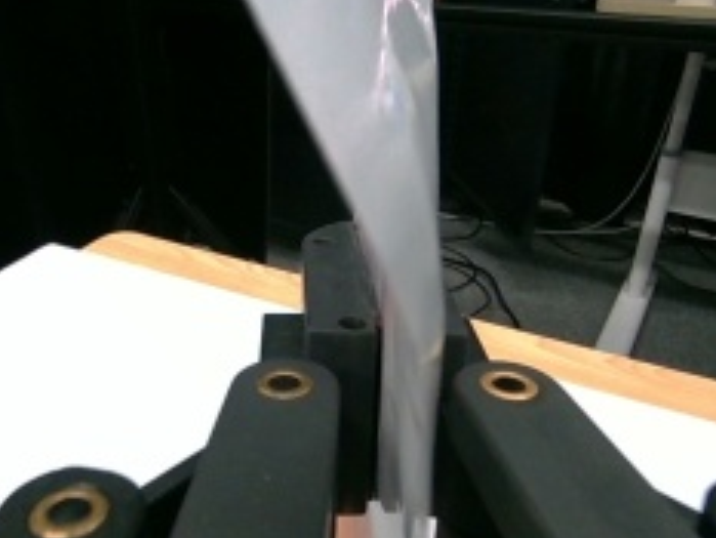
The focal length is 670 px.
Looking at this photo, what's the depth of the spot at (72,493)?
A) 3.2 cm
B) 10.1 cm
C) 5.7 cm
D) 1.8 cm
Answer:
C
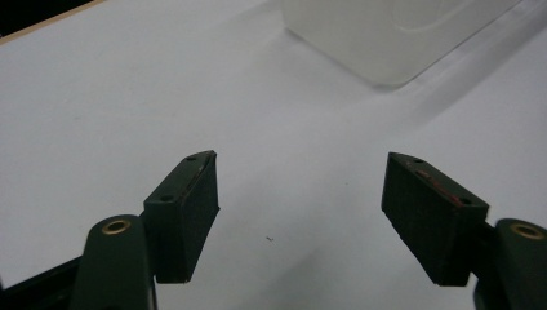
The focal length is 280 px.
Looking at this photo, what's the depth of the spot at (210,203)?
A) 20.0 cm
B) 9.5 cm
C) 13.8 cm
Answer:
B
